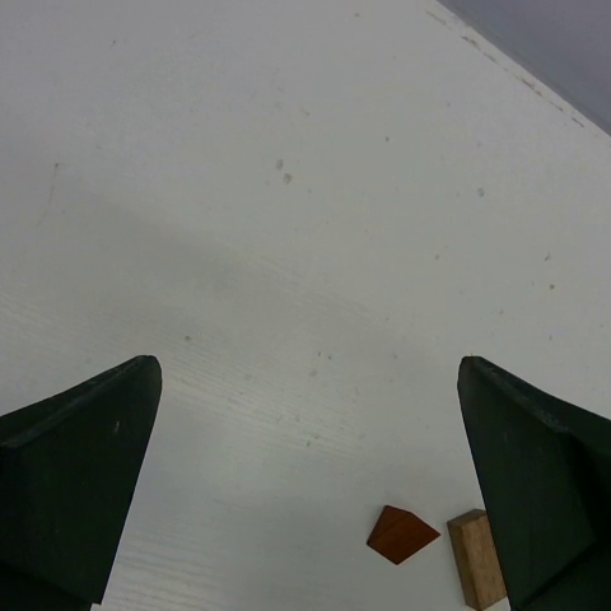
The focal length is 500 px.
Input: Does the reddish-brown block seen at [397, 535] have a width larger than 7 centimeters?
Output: no
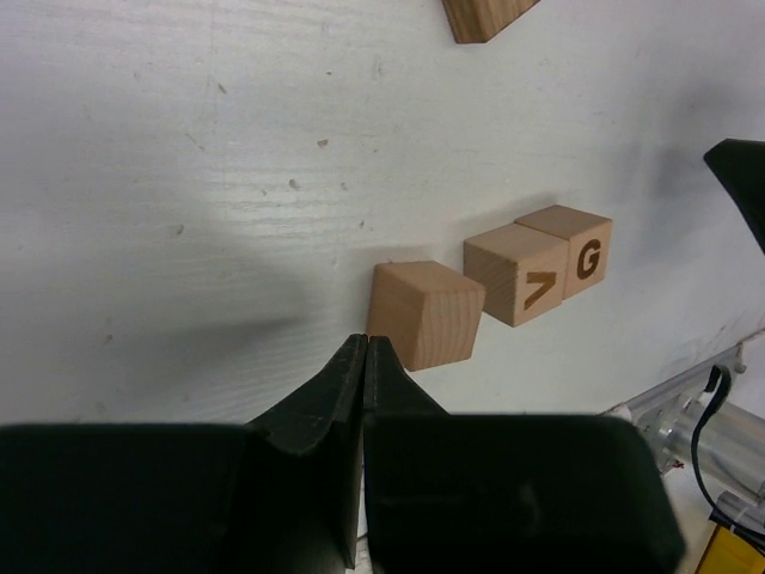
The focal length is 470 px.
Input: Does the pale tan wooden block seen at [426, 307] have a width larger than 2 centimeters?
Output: yes
